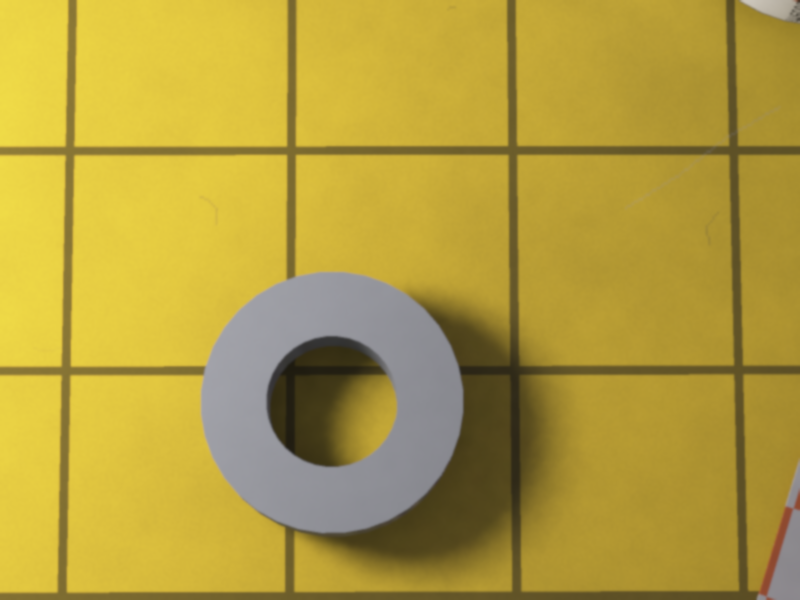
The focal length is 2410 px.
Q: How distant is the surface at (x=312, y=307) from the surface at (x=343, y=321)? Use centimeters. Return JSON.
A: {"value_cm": 0.8}
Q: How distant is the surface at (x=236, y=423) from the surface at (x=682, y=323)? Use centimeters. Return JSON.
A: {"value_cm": 11.6}
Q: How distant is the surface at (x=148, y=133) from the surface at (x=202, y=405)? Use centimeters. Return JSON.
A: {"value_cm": 7.6}
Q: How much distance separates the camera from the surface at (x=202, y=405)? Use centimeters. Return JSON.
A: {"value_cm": 58.4}
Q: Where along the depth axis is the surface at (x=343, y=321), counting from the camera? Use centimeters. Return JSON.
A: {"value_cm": 58.7}
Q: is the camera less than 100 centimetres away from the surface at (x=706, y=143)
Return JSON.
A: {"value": true}
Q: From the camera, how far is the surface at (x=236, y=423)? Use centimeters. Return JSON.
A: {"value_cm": 58.3}
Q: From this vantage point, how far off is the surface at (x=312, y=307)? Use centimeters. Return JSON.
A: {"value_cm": 58.7}
